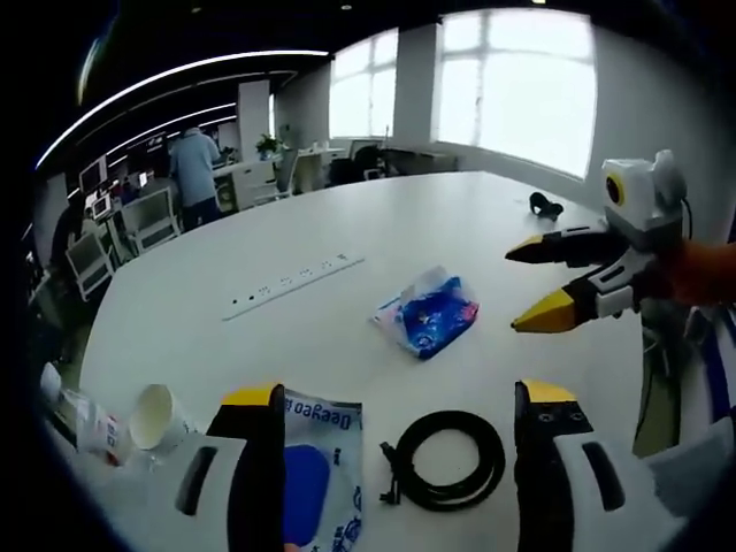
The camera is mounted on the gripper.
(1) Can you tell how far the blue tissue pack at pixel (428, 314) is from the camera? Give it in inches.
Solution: 13.2 inches
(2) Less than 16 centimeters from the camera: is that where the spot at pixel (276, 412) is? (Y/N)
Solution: Y
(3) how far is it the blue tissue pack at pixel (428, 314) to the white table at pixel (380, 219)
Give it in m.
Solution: 0.409 meters
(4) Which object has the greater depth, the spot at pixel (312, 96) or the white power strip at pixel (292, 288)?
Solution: the spot at pixel (312, 96)
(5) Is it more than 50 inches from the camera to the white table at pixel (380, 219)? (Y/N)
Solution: N
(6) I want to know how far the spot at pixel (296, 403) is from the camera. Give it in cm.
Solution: 21.1 centimeters
